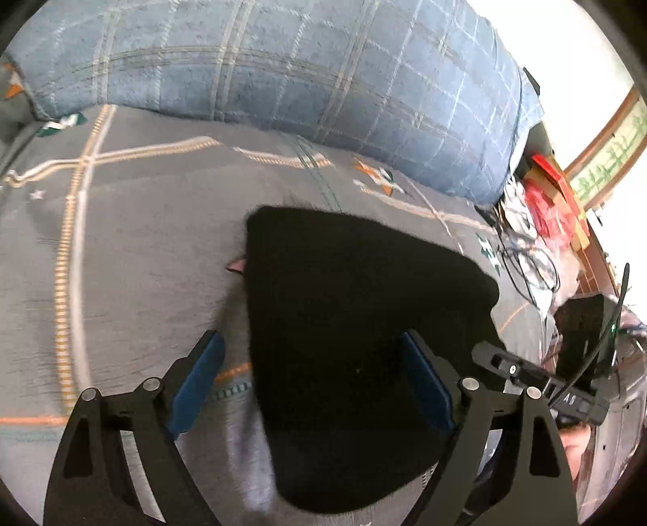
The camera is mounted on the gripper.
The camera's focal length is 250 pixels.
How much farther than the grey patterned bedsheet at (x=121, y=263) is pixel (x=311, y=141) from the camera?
Approximately 22.6 cm
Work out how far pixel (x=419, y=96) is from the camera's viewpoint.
Approximately 31.8 cm
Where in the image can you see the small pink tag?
(x=237, y=265)
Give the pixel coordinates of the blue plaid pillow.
(x=303, y=73)
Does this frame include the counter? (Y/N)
N
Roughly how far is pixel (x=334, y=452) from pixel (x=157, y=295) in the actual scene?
Approximately 12.5 cm
